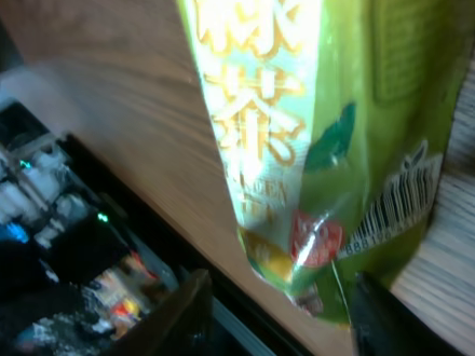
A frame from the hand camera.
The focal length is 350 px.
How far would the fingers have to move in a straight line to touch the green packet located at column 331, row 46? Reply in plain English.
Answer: The green packet located at column 331, row 46 lies roughly 0.066 metres from the fingertips.
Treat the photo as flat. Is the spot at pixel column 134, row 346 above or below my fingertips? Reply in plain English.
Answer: The spot at pixel column 134, row 346 appears below the fingertips in the photo.
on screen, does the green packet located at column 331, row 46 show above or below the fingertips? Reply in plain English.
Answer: The green packet located at column 331, row 46 appears above the fingertips in the picture.
